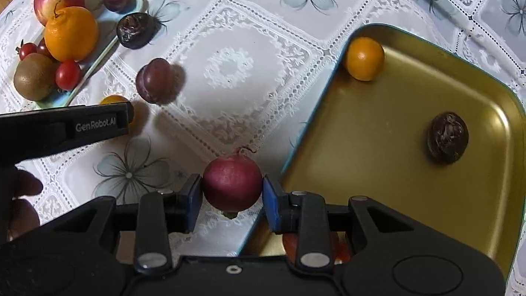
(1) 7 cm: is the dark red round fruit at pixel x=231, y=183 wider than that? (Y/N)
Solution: N
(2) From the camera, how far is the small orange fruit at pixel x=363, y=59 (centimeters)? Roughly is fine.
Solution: 21
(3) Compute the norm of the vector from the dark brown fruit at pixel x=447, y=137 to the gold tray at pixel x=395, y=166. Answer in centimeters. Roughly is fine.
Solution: 5
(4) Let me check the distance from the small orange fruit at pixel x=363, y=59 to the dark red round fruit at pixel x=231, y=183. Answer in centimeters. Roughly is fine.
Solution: 16
